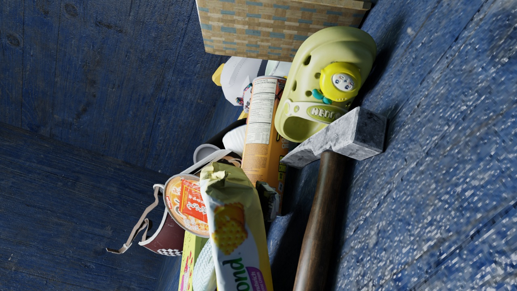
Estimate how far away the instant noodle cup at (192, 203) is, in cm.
64.2
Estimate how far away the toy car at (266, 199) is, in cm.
50.3
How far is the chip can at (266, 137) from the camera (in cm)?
59.9
